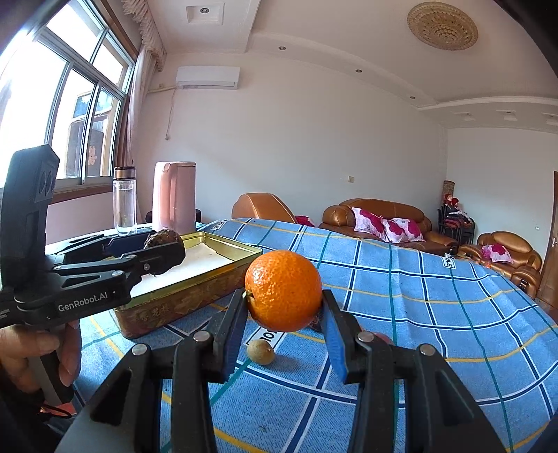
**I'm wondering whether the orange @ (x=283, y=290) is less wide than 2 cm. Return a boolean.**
false

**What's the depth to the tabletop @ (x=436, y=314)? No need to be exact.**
28 cm

